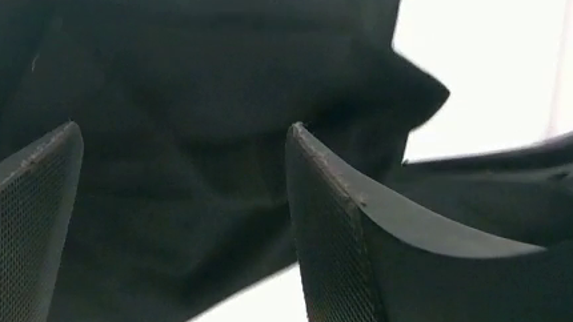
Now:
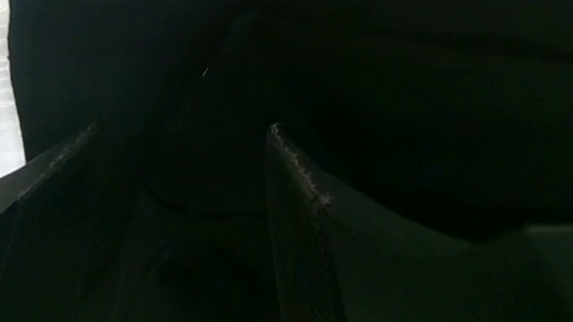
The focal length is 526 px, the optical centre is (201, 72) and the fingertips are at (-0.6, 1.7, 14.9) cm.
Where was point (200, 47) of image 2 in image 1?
[25, 49]
